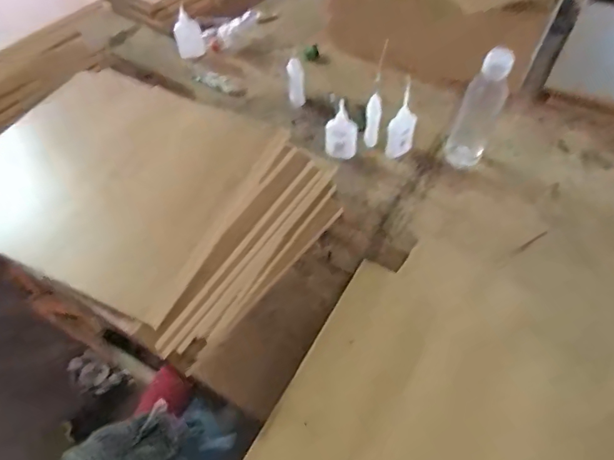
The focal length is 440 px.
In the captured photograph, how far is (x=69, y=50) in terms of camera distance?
79.2 centimetres

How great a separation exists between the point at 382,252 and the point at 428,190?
0.436 feet

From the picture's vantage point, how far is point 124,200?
0.661 metres

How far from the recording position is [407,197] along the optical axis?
64.0 cm

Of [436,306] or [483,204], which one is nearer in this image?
[436,306]

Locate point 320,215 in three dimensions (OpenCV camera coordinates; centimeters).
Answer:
(1.9, -2.0, 61.3)

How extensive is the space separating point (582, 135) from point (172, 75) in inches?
27.82

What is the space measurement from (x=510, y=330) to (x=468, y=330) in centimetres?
5.0

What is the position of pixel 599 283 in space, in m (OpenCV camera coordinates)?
(0.360, 0.066, 0.541)

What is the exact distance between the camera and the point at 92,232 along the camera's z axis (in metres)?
0.657

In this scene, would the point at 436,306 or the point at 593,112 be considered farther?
the point at 593,112

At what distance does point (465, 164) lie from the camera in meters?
0.660

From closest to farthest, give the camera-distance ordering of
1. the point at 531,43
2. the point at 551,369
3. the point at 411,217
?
the point at 551,369, the point at 411,217, the point at 531,43

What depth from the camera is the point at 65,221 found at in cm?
63.8

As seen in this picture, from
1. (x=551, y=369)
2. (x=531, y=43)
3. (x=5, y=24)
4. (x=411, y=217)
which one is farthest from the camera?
(x=5, y=24)

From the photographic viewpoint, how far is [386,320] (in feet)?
1.638

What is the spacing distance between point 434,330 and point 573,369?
0.144 meters

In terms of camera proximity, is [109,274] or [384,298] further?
[109,274]

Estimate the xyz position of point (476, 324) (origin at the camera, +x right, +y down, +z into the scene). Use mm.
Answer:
(193, 108, 504)

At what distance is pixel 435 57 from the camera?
2.419 ft

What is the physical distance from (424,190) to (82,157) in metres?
0.488

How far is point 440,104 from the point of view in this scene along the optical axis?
2.537 ft

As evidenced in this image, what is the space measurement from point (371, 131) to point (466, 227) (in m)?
0.214
